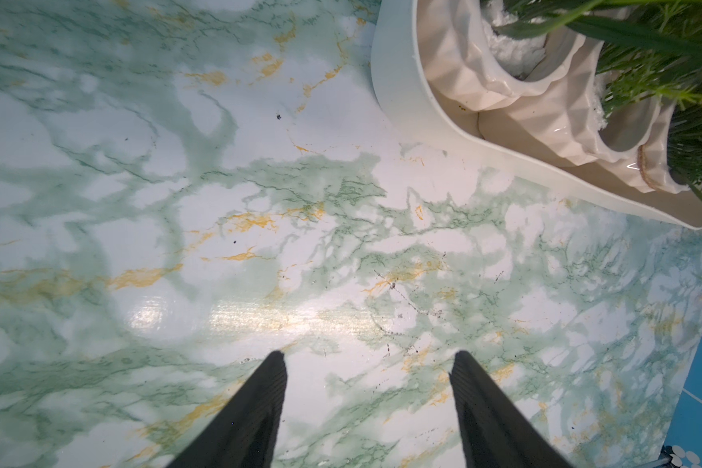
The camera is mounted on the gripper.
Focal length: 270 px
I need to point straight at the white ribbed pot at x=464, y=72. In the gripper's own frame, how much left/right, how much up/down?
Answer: Go 5 cm to the right and 9 cm up.
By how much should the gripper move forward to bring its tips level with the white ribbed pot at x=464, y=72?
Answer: 9 cm ahead.
